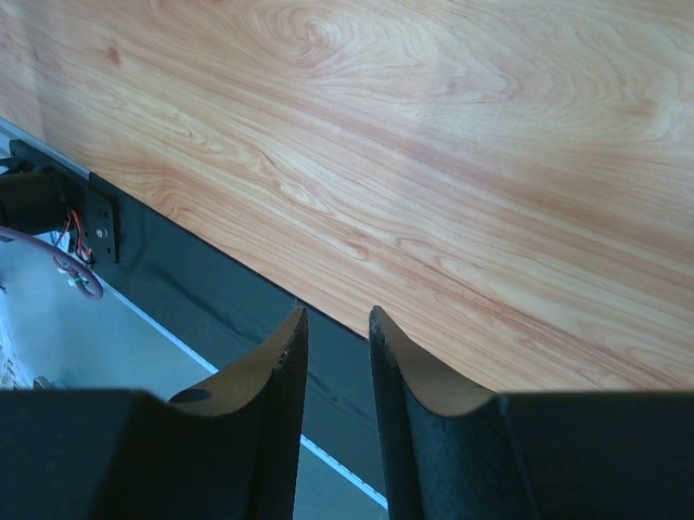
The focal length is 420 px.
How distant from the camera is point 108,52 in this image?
0.33 m

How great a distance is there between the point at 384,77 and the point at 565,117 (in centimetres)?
8.8

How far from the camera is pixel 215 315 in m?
0.36

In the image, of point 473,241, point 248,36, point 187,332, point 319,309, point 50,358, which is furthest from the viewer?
point 50,358

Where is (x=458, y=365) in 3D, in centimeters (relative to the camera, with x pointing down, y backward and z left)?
(6.2, -24.2, -6.7)

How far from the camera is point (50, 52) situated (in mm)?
380

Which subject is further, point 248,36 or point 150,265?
point 150,265

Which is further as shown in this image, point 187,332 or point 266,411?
point 187,332

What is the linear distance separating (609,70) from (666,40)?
1.8cm

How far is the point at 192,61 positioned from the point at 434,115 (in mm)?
178

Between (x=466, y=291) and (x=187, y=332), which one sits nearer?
(x=466, y=291)

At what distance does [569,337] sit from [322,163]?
16.2 cm

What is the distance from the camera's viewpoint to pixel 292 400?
9.5 centimetres

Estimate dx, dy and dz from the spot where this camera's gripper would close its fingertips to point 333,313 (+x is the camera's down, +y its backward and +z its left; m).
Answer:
(0.017, -0.136, 0.005)

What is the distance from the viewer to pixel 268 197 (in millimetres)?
284

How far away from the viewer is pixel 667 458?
3.1 cm

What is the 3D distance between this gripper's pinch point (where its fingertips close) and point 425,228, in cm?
9.6

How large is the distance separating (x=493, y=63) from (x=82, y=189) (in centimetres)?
38.8

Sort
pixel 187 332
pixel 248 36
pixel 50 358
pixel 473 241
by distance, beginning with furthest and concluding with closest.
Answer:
pixel 50 358, pixel 187 332, pixel 248 36, pixel 473 241

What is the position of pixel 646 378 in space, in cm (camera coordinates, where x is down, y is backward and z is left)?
(5.5, -18.7, -13.8)

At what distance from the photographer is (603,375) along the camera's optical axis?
198 millimetres

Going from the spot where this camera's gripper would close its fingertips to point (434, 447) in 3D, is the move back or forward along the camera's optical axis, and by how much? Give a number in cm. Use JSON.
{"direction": "back", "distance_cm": 9.8}

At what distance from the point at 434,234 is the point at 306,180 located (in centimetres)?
8.8

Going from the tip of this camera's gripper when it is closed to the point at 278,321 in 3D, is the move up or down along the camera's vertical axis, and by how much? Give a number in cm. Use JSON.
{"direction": "down", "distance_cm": 2.7}

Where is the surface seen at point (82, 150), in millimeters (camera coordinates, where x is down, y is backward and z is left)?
(-105, -404, 252)

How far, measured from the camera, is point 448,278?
0.23m

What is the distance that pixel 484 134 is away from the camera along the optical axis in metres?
0.19
